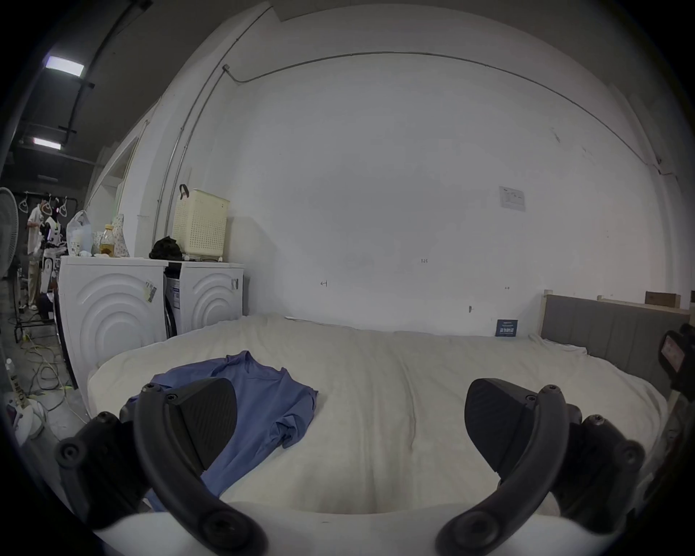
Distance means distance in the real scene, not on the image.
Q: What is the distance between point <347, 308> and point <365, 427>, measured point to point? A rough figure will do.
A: 1.0 m.
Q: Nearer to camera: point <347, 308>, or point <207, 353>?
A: Point <207, 353>.
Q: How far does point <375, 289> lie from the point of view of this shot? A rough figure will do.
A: 1.3 m.
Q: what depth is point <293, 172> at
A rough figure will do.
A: 1.4 m.
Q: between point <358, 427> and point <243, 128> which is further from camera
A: Point <243, 128>.
